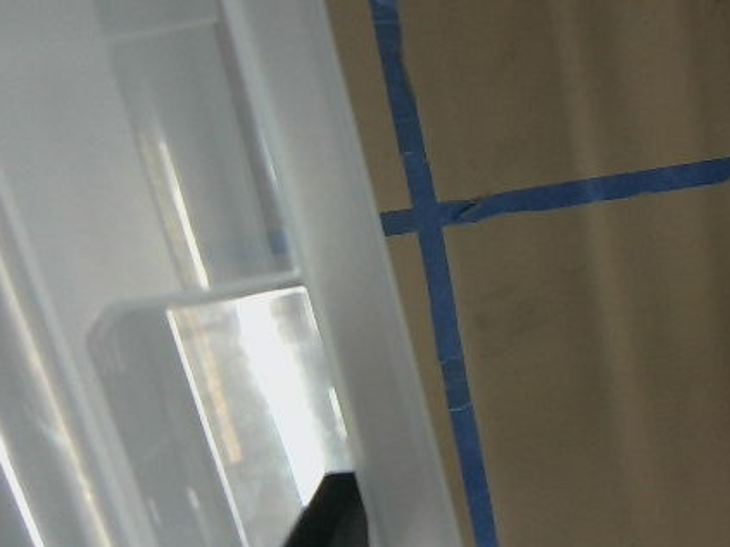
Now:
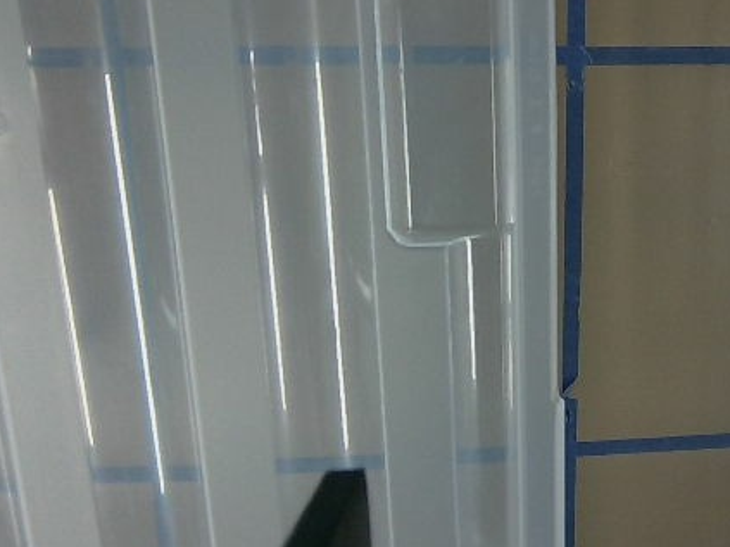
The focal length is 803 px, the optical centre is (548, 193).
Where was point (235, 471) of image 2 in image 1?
out of view
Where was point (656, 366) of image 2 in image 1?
out of view
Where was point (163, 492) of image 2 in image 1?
out of view
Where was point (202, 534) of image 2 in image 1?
out of view
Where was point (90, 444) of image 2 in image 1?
out of view
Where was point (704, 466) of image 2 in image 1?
out of view
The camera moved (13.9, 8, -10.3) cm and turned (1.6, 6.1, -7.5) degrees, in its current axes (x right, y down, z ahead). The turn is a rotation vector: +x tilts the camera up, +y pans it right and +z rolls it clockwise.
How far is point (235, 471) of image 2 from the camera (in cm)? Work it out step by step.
Match in image 1: out of view, so can't triangulate
Estimated depth ~ 47.7 cm
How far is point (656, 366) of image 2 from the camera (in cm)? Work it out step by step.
Match in image 1: out of view, so can't triangulate
Estimated depth ~ 49.3 cm
